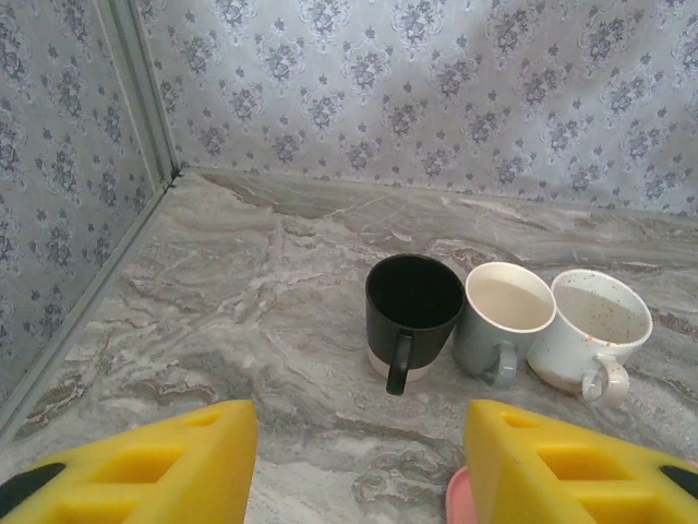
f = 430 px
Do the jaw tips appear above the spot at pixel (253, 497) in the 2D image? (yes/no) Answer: Yes
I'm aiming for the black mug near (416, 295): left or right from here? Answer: right
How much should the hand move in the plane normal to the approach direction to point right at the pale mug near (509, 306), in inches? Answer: right 6; down 6
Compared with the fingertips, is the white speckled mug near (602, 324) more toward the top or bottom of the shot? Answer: Top
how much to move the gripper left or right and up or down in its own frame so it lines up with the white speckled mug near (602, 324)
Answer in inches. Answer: right 10; down 7
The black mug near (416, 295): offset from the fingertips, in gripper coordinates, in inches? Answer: right 2; down 5; forward 12
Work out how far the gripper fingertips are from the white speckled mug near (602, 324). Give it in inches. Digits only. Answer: 16
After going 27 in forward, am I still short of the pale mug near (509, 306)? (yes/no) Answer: No
